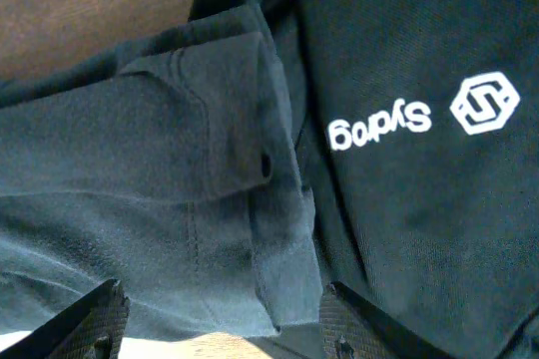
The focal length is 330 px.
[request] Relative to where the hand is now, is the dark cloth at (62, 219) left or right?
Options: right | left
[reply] left
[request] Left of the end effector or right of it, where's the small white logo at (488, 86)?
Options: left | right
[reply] right
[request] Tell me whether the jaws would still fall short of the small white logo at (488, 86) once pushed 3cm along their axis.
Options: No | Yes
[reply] Yes
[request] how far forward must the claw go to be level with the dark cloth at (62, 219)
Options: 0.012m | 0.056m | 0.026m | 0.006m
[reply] 0.056m
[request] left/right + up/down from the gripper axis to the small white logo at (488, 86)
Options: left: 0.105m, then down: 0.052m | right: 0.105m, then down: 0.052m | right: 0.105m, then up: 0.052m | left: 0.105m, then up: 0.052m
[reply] right: 0.105m, then up: 0.052m
